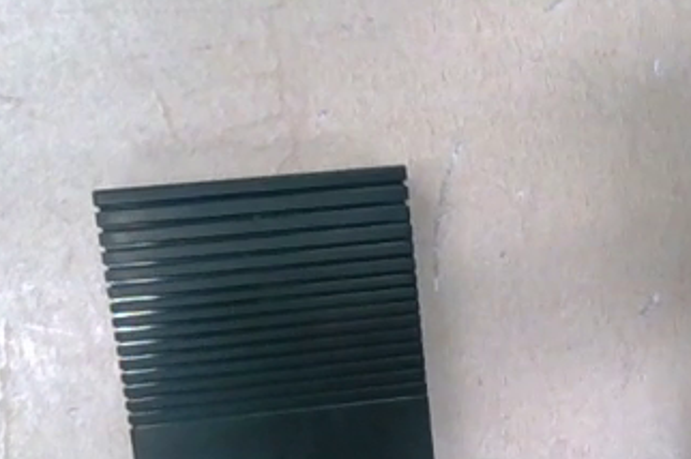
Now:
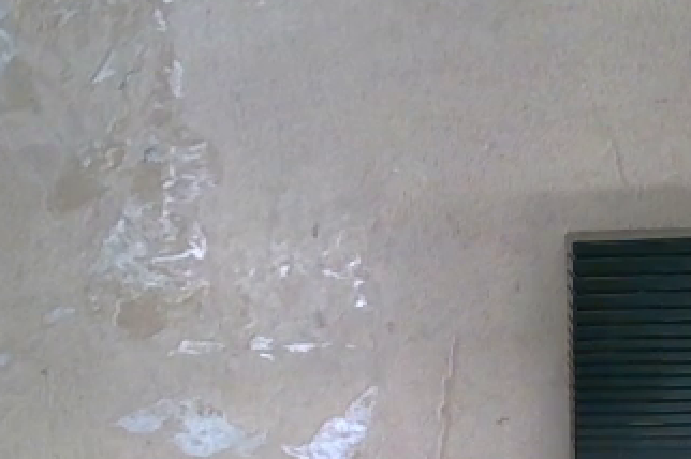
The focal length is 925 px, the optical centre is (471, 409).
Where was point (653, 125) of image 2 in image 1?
[199, 73]
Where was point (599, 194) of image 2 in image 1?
[149, 150]
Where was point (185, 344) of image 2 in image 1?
out of view
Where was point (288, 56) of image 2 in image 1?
out of view
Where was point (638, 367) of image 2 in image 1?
[187, 327]
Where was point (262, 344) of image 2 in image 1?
out of view
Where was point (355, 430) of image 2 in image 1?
out of view
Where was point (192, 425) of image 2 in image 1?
out of view
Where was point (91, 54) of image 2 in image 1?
out of view
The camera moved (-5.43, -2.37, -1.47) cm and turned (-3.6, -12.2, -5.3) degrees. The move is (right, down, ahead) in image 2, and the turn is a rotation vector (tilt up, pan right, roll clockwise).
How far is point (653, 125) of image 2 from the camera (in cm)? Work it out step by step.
In image 1: (199, 73)
Lens distortion: small
With the camera's turn undone = (199, 73) rotated by (3.6, 12.2, 5.3) degrees = (433, 4)
Shift in x = 433 − 653 = -220 px
Pixels from centre = 433 − 471 = -38 px
Depth = (focal length × move right − pixels from centre × move ahead) / shift = (925 × (-5.43) − (-38) × (-1.47)) / (-220) = (-5022.75 − 55.86) / (-220) = -5078.61 / (-220) = 23.1 cm
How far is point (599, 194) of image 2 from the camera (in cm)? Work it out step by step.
In image 1: (149, 150)
Lens distortion: small
With the camera's turn undone = (149, 150) rotated by (3.6, 12.2, 5.3) degrees = (380, 81)
Shift in x = 380 − 599 = -219 px
Pixels from centre = 380 − 471 = -91 px
Depth = (focal length × move right − pixels from centre × move ahead) / shift = (925 × (-5.43) − (-91) × (-1.47)) / (-219) = (-5022.75 − 133.77) / (-219) = -5156.52 / (-219) = 23.5 cm
